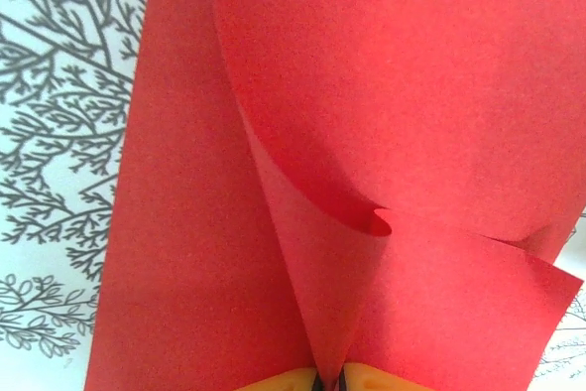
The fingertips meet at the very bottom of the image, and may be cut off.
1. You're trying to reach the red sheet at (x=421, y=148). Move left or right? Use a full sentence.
From the hand's current position, the red sheet at (x=421, y=148) is to the right.
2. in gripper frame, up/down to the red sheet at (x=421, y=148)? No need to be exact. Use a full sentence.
In tool coordinates, the vertical delta from the gripper's pointing axis to the red sheet at (x=421, y=148) is 2 in up.
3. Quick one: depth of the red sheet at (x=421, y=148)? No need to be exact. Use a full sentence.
The red sheet at (x=421, y=148) lies at roughly 3 in from the camera.
